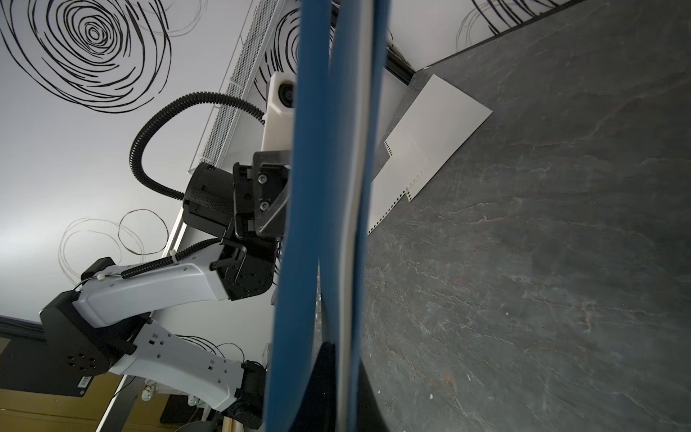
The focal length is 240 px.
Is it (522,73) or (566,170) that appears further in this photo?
(522,73)

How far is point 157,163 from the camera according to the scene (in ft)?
2.00

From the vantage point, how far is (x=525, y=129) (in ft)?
0.96

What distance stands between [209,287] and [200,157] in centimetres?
39.5

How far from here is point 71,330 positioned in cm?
29.6

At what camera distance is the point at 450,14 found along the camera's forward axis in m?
0.47

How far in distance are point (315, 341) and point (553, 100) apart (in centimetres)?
38.2

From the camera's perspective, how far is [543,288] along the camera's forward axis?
21.6cm

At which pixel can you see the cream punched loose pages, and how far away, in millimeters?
(437,131), 445 millimeters

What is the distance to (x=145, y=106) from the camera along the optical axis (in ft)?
1.89

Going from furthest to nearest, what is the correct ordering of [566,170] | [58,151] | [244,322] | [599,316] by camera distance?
[244,322]
[58,151]
[566,170]
[599,316]

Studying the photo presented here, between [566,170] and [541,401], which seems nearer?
[541,401]

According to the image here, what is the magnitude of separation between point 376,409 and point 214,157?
637mm

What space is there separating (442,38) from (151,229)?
83.5cm

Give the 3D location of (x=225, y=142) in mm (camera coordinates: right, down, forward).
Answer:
(-274, -163, 584)

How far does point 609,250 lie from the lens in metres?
0.19

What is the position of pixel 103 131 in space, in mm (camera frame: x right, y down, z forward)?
(-553, -183, 568)

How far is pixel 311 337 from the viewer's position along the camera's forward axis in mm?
99
